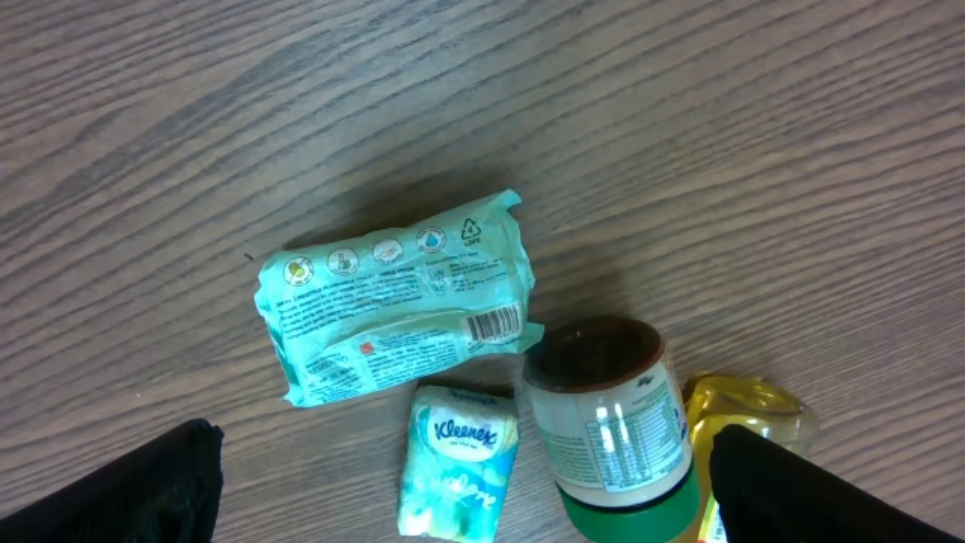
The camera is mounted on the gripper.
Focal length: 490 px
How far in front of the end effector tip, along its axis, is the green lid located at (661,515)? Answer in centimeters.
Looks like 7.4 centimeters.
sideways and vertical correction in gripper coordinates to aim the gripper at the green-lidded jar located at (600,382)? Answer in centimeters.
It's 4.8 centimeters right and 5.0 centimeters down.
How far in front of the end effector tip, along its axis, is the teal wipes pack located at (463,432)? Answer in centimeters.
Looks like 10.7 centimeters.
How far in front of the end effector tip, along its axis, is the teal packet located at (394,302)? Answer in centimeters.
Looks like 12.1 centimeters.
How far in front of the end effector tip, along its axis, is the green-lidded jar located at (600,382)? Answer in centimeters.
Looks like 8.7 centimeters.
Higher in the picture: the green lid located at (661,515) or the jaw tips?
The jaw tips are higher in the picture.
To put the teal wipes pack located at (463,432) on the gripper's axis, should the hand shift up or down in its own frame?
It's down in the gripper's frame.
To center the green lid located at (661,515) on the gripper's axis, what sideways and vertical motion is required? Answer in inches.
The gripper should go 3.1 inches right and 4.3 inches down.
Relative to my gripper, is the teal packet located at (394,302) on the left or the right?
Confirmed: left.
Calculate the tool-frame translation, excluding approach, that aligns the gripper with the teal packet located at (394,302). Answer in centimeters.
You'd move 3.8 centimeters left and 3.3 centimeters down.
